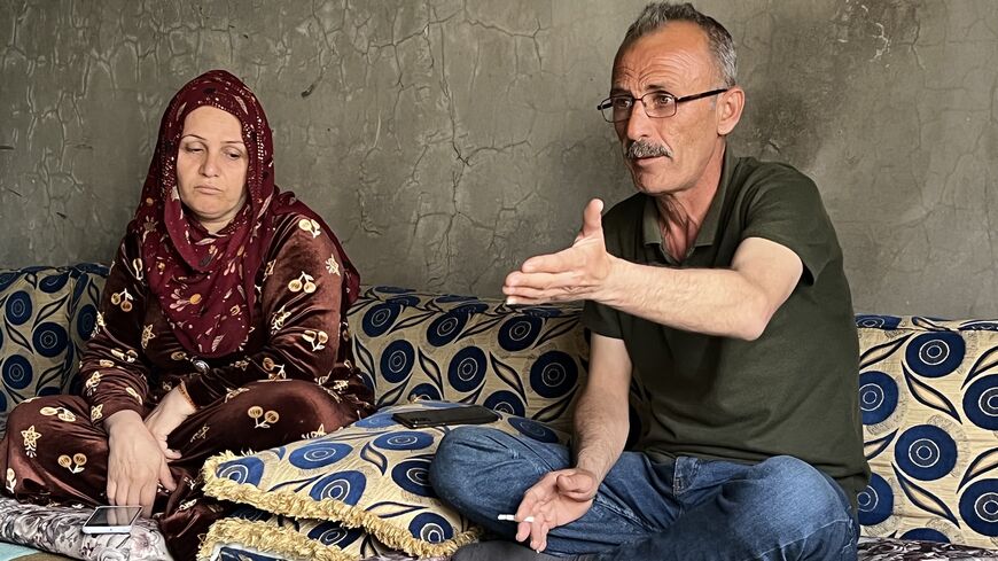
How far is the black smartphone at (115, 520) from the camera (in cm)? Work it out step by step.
Edge pixels: (82, 531), (141, 508)
Real span across the line of sight ≈ 12.4 cm
Span in the image = sqrt((141 - 82)^2 + (531 - 508)^2) = 63 px
Focal length ≈ 1170 px
Depth = focal length * real span / span in the image = 1170 * 12.4 / 63 = 230.3 cm
